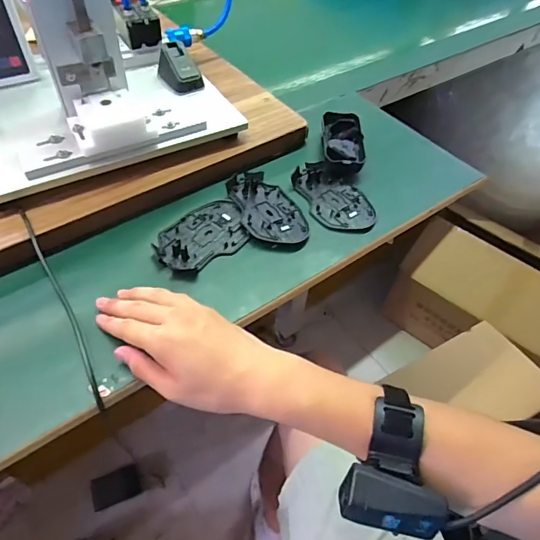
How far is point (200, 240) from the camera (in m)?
0.48
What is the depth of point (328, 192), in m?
0.53
